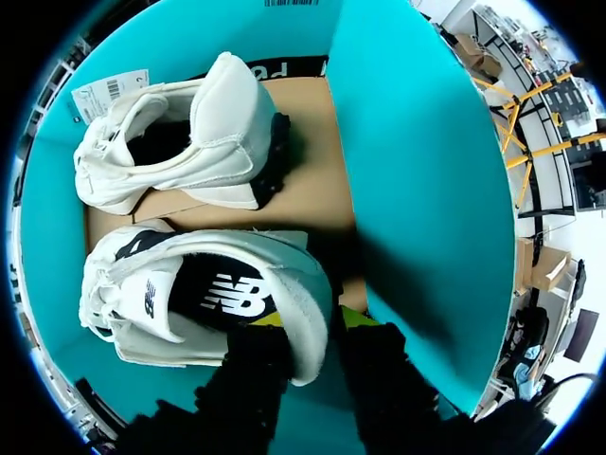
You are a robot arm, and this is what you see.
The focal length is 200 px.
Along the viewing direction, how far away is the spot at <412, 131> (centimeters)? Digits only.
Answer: 7.7
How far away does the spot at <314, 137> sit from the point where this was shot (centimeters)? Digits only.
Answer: 18.0
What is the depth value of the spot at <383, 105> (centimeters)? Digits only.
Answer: 9.4
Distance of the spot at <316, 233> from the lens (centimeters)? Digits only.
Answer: 18.1
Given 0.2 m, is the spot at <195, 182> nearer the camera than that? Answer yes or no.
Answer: yes
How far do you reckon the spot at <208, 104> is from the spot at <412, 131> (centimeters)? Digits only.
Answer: 9.2
